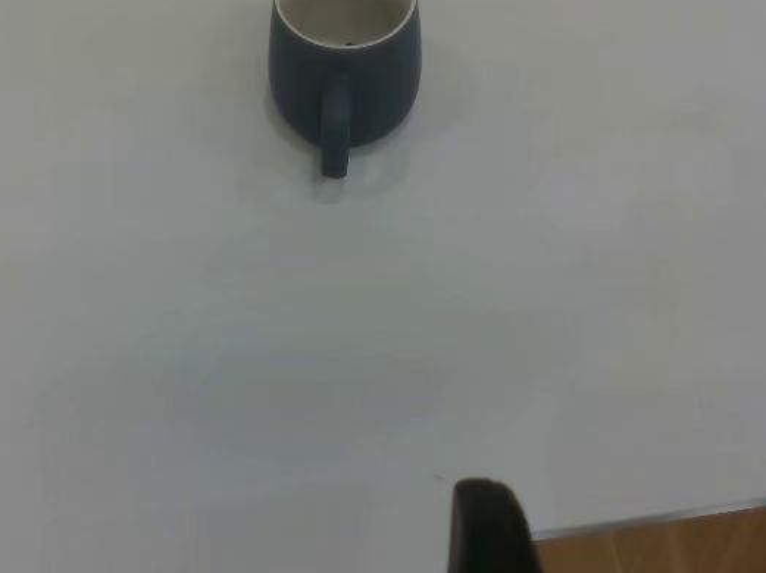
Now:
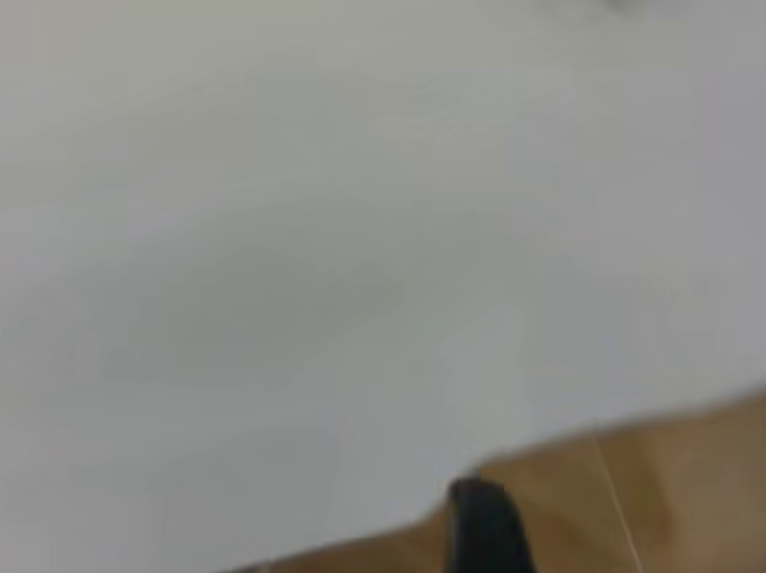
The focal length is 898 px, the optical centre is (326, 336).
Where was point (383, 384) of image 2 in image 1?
[404, 461]
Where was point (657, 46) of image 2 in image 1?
[688, 166]
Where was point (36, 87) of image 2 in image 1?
[104, 162]
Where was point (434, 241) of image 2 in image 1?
[463, 329]
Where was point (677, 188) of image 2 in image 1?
[702, 298]
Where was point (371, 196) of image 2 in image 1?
[406, 282]
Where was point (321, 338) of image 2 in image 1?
[347, 412]
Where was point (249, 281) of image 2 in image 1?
[283, 352]
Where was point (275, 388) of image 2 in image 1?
[299, 456]
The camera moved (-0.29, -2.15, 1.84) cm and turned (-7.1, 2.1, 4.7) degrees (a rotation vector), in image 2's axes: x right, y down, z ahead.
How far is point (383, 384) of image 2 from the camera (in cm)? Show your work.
Same point in image 1: (404, 461)
Lens distortion: small
Corrected for the turn = (404, 461) rotated by (7.1, -2.1, -4.7) degrees = (376, 343)
Disparity in y = 343 - 384 = -41 px
Pixels from centre = 343 - 336 = 7 px
Depth = (focal length · move down - pixels from centre · move ahead) / disparity = (898 · (-2.15) - 7 · 1.84) / (-41) = (-1930.7 - 12.88) / (-41) = -1943.58 / (-41) = 47.4 cm
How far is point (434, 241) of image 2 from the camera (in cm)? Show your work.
Same point in image 1: (463, 329)
Lens distortion: small
Corrected for the turn = (463, 329) rotated by (7.1, -2.1, -4.7) degrees = (425, 207)
Disparity in y = 207 - 241 = -34 px
Pixels from centre = 207 - 336 = -129 px
Depth = (focal length · move down - pixels from centre · move ahead) / disparity = (898 · (-2.15) - (-129) · 1.84) / (-34) = (-1930.7 - (-237.36)) / (-34) = -1693.34 / (-34) = 49.8 cm
